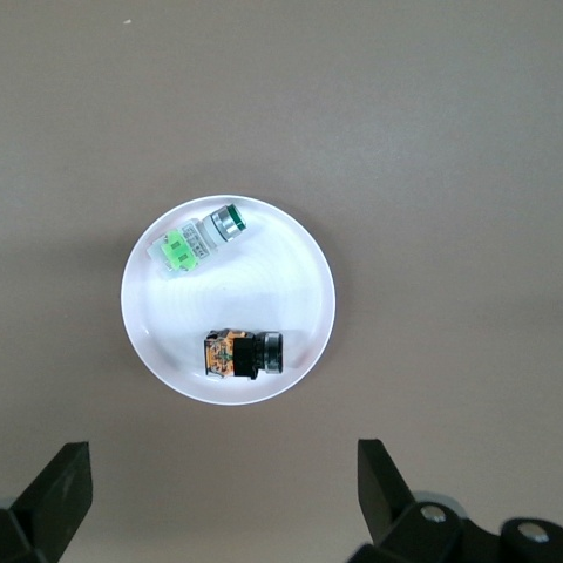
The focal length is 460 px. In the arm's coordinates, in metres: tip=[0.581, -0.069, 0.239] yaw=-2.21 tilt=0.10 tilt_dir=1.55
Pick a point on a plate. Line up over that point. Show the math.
Plate: pixel (268, 280)
Where the gripper would land: (262, 301)
Gap right in the image ≈ 0.006 m
Gap up in the image ≈ 0.019 m
Image right, in the arm's axes = (cos(yaw), sin(yaw)) = (cos(-2.21), sin(-2.21)) = (-0.597, -0.803)
Image up, in the arm's axes = (-sin(yaw), cos(yaw)) = (0.803, -0.597)
Move = gap right × image right + gap up × image up = 0.006 × (-0.597, -0.803) + 0.019 × (0.803, -0.597) = (0.012, -0.016) m
New position = tip + move = (0.581, -0.069) + (0.012, -0.016) = (0.593, -0.085) m
Distance to move = √(0.012² + (-0.016)²) = 0.02000 m
Lined up before the move (within 0.02 m)? 0.02000 ≥ 0.02, so no
